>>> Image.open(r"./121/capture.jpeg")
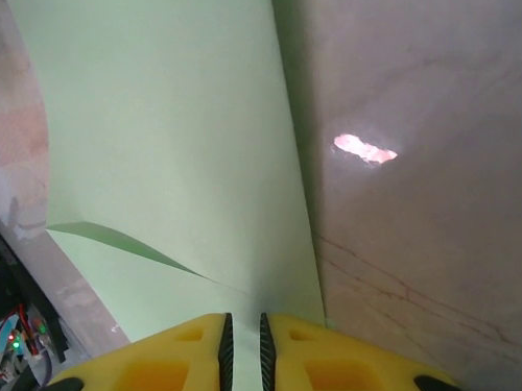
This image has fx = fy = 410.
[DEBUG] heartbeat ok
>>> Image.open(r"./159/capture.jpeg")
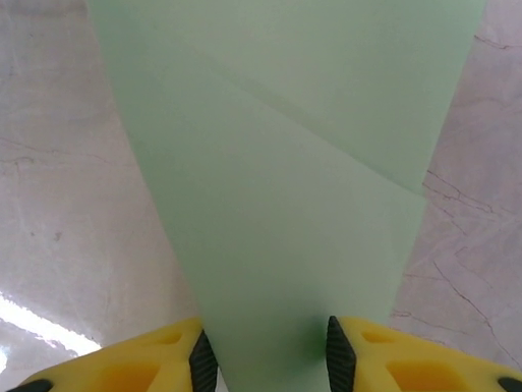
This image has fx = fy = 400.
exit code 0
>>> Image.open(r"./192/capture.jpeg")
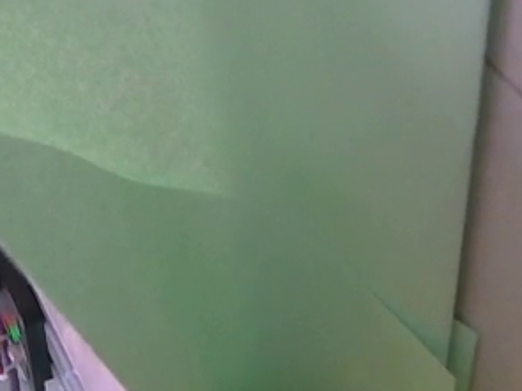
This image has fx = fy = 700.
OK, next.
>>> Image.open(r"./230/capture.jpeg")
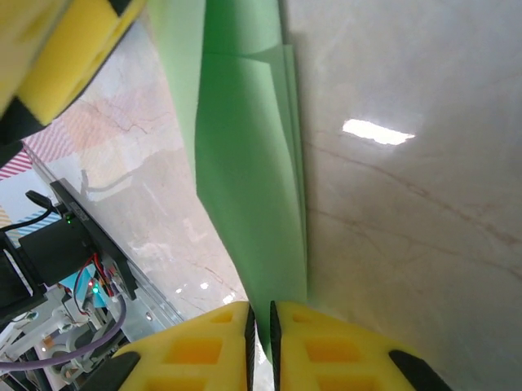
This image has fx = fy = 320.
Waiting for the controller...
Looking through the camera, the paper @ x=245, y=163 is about 7.1 cm away.
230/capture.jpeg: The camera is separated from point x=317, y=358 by 6.8 cm.
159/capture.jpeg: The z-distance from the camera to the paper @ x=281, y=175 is 11.8 cm.
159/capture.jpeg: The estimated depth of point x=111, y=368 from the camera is 7.0 cm.
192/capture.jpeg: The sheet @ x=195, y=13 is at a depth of 6.0 cm.
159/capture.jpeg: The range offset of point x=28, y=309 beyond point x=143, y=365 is 3.9 cm.
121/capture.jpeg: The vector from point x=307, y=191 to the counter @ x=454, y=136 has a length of 2.7 cm.
